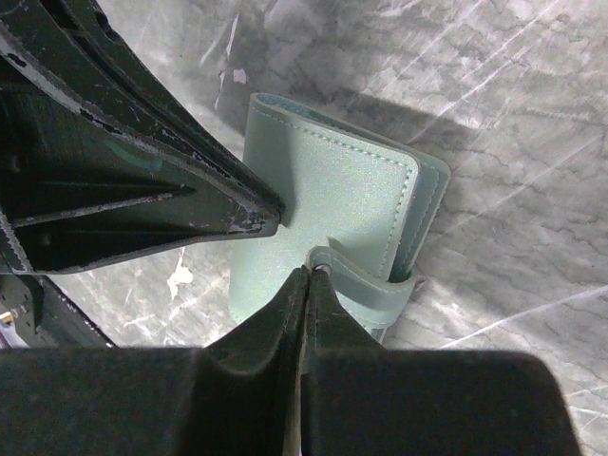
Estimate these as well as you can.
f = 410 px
Q: closest to cam between pixel x=239, y=20 and pixel x=220, y=368?
A: Pixel x=220, y=368
Q: How far would I have to move to get from pixel x=210, y=327 to pixel x=320, y=243 in a straight line (centimeters)?
A: 13.1cm
Q: Pixel x=210, y=327 — depth (centimeters)?
A: 25.4cm
Q: What's the camera depth reading for pixel x=188, y=238 (centimeters)?
A: 14.6cm
